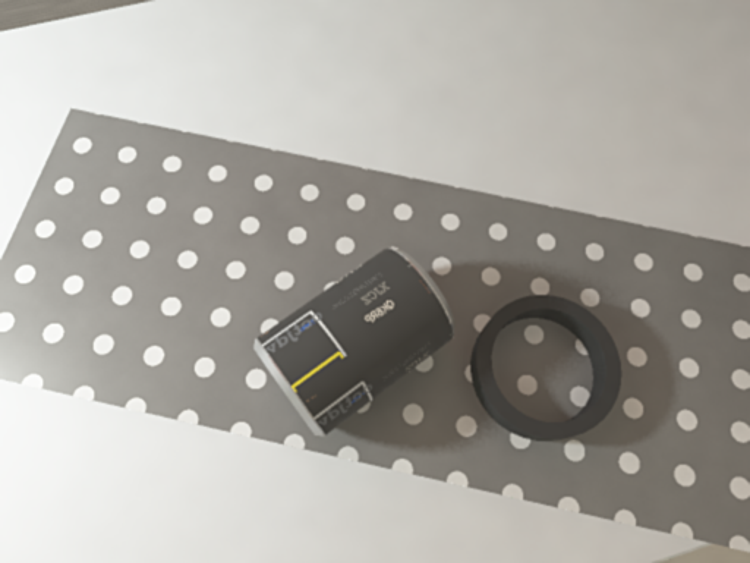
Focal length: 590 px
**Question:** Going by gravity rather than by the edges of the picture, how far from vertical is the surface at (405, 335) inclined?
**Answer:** 54 degrees.

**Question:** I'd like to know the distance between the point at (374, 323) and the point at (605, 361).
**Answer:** 16.3 cm.

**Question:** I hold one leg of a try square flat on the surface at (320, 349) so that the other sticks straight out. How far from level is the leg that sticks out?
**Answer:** 90 degrees.

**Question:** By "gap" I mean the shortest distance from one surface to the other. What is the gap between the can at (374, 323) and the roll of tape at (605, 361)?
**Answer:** 2.0 cm.

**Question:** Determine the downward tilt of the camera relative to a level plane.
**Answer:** 71 degrees.

